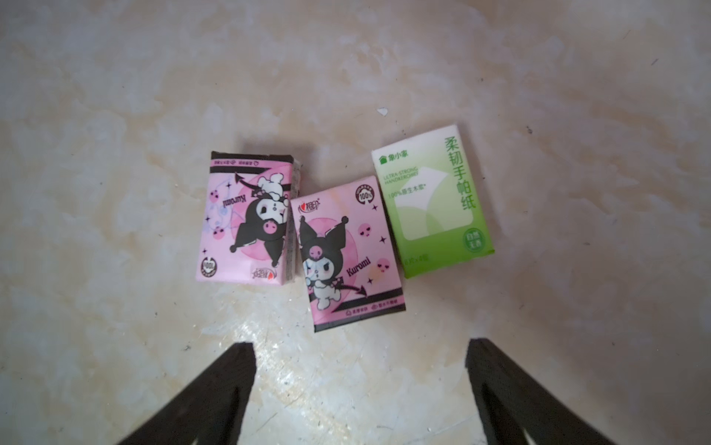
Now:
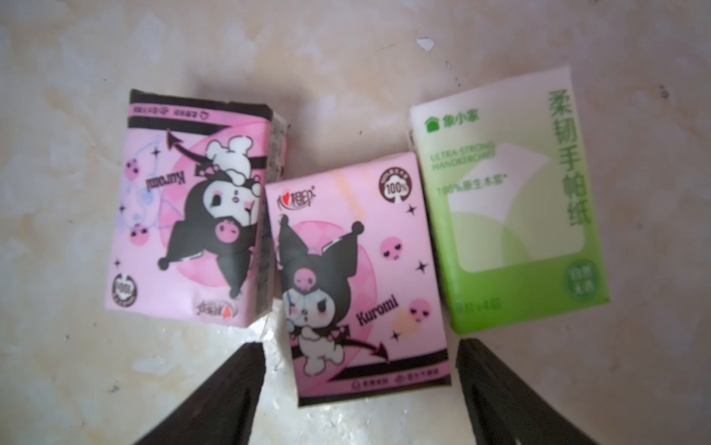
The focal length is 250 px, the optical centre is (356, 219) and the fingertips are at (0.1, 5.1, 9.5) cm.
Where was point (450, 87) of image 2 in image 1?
[398, 135]
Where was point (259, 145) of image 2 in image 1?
[287, 178]
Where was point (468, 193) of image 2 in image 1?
[405, 196]
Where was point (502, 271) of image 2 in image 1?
[427, 238]
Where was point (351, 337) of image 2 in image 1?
[344, 283]
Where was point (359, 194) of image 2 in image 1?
[345, 201]
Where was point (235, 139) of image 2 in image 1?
[274, 175]
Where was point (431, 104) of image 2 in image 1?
[382, 149]
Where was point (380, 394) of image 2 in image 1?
[363, 318]
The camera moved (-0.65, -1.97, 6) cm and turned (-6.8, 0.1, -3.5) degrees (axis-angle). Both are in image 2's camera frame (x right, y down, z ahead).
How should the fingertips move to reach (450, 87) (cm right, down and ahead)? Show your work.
In image 1: (398, 135)
Lens distortion: small
With the camera's turn undone = (398, 135) rotated by (6.8, -0.1, 3.5) degrees = (406, 103)
Parallax in x = 406 - 450 = -44 px
Pixels from centre = 406 - 356 = 50 px
Depth = (focal length · move right - pixels from centre · move ahead) / parallax = (250 · (-0.65) - 50 · 6) / (-44) = (-162.5 - 300) / (-44) = -462.5 / (-44) = 10.5 cm
Right of the camera ≈ 3.9 cm
Down from the camera ≈ -5.2 cm
From the fingertips = (right, down, depth) - fingertips = (3.9, -5.2, 10.5) - (0.1, 5.1, 9.5) = (3.8, -10.3, 1.0) cm
Would closing now pinch that exact spot? no
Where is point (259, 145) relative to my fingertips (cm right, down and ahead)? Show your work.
In image 1: (287, 178)
Lens distortion: small
With the camera's turn undone = (287, 178) rotated by (6.8, -0.1, 3.5) degrees = (288, 142)
Parallax in x = 288 - 259 = 29 px
Pixels from centre = 288 - 356 = -68 px
Depth = (focal length · move right - pixels from centre · move ahead) / parallax = (250 · (-0.65) - (-68) · 6) / 29 = (-162.5 - (-408)) / 29 = 245.5 / 29 = 8.5 cm
Right of the camera ≈ -3.3 cm
Down from the camera ≈ -2.3 cm
From the fingertips = (right, down, depth) - fingertips = (-3.3, -2.3, 8.5) - (0.1, 5.1, 9.5) = (-3.4, -7.4, -1.0) cm
Would closing now pinch that exact spot? no
